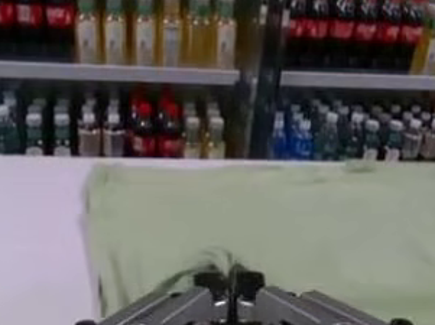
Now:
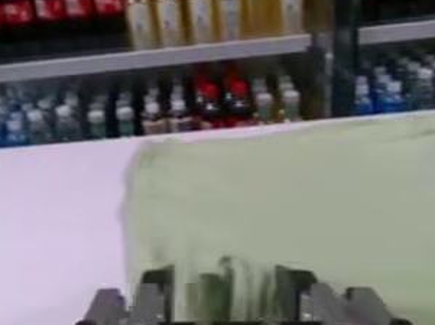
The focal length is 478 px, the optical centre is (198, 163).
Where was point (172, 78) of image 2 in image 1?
[110, 92]
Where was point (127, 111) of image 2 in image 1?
[65, 118]
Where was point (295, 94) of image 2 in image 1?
[220, 121]
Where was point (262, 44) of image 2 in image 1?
[196, 73]
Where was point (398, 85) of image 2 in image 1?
[309, 124]
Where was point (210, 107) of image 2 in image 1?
[143, 124]
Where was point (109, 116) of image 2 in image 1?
[46, 120]
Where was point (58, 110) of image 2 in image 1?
out of view
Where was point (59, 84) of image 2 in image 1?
out of view
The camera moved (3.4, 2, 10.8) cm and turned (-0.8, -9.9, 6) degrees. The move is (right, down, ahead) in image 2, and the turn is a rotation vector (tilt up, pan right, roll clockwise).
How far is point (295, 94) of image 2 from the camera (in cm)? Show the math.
Match in image 1: (220, 121)
Lens distortion: small
With the camera's turn undone = (220, 121) rotated by (0.8, 9.9, -6) degrees = (299, 107)
Disparity in y = 107 − 94 = 13 px
Pixels from centre = 107 − 163 = -56 px
Depth = (focal length × move down − pixels from centre × move ahead) / disparity = (478 × 2 − (-56) × 10.8) / 13 = (956 − (-604.8)) / 13 = 1560.8 / 13 = 120.1 cm
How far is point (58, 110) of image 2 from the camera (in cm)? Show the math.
Match in image 1: out of view, so can't triangulate
Depth ≈ 120.6 cm
